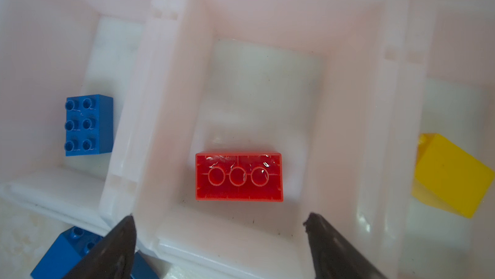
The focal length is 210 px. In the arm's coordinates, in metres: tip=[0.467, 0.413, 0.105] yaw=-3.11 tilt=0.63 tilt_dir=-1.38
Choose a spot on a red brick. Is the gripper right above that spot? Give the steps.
Red brick: pixel (239, 176)
Spot straight below the gripper: (229, 199)
Gap right in the picture ≈ 0.007 m
Gap up in the picture ≈ 0.015 m
Picture right, in the arm's axes = (cos(yaw), sin(yaw)) = (cos(-3.11), sin(-3.11)) = (-1.000, -0.032)
Picture up, in the arm's axes = (-sin(yaw), cos(yaw)) = (0.032, -1.000)
Move = gap right · picture right + gap up · picture up = 0.007 · (-1.000, -0.032) + 0.015 · (0.032, -1.000) = (-0.007, -0.015) m
New position = tip + move = (0.467, 0.413) + (-0.007, -0.015) = (0.460, 0.398) m
Length of the move = √((-0.007)² + (-0.015)²) = 0.017 m
Lined up (within 0.02 m)? 0.017 < 0.02, so yes
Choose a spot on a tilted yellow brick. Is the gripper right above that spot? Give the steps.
Tilted yellow brick: pixel (453, 175)
Spot straight below the gripper: (229, 199)
Gap right in the picture ≈ 0.141 m
Gap up in the picture ≈ 0.020 m
Picture right, in the arm's axes = (cos(yaw), sin(yaw)) = (cos(-3.11), sin(-3.11)) = (-1.000, -0.032)
Picture up, in the arm's axes = (-sin(yaw), cos(yaw)) = (0.032, -1.000)
Move = gap right · picture right + gap up · picture up = 0.141 · (-1.000, -0.032) + 0.020 · (0.032, -1.000) = (-0.140, -0.025) m
New position = tip + move = (0.467, 0.413) + (-0.140, -0.025) = (0.327, 0.388) m
Length of the move = √((-0.140)² + (-0.025)²) = 0.142 m
Lined up (within 0.02 m)? 0.142 ≥ 0.02, so no
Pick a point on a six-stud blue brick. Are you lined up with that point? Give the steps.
Six-stud blue brick: pixel (89, 124)
Spot straight below the gripper: (229, 199)
Gap right in the picture ≈ -0.117 m
Gap up in the picture ≈ 0.052 m
Picture right, in the arm's axes = (cos(yaw), sin(yaw)) = (cos(-3.11), sin(-3.11)) = (-1.000, -0.032)
Picture up, in the arm's axes = (-sin(yaw), cos(yaw)) = (0.032, -1.000)
Move = gap right · picture right + gap up · picture up = -0.117 · (-1.000, -0.032) + 0.052 · (0.032, -1.000) = (0.119, -0.048) m
New position = tip + move = (0.467, 0.413) + (0.119, -0.048) = (0.586, 0.365) m
Length of the move = √(0.119² + (-0.048)²) = 0.128 m
Lined up (within 0.02 m)? 0.128 ≥ 0.02, so no
